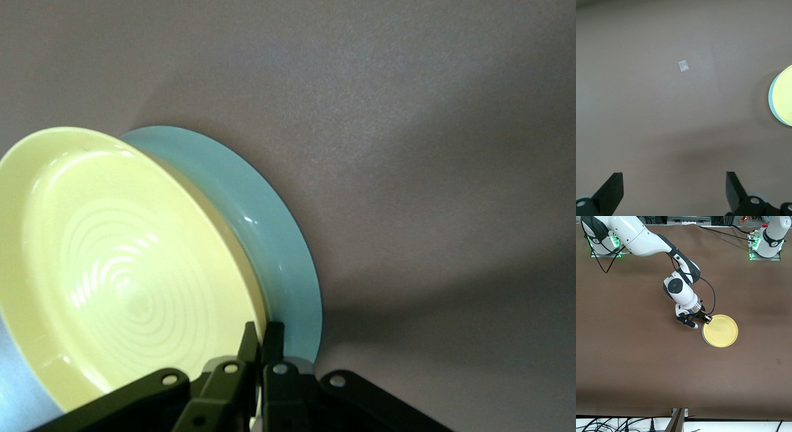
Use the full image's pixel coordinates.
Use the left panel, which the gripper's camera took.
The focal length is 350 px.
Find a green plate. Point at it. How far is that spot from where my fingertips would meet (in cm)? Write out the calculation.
Where the fingertips would meet: pixel (266, 344), depth ≈ 16.4 cm
Green plate: pixel (283, 242), depth ≈ 15.6 cm
Forward = object depth − fingertip depth = 15.6 − 16.4 = -0.8 cm
Right of the fingertips ≈ 0.8 cm
Down from the fingertips ≈ -4.9 cm
Distance = √(forward² + right² + down²) = √((-0.8)² + 0.8² + (-4.9)²) = 5.0 cm
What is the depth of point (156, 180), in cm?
15.7
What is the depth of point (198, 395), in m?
0.110
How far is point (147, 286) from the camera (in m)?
0.180
